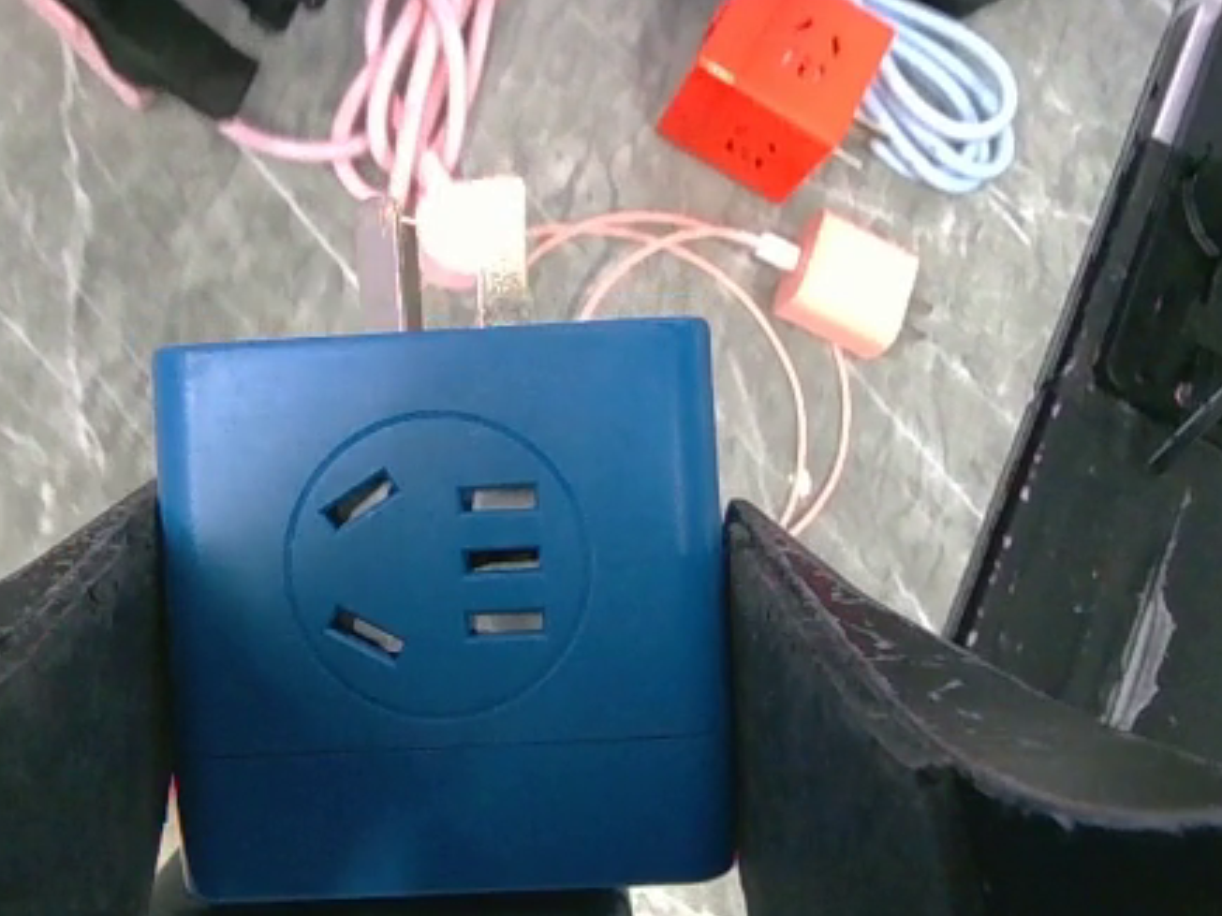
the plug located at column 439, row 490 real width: 55 mm
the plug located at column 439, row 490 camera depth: 121 mm
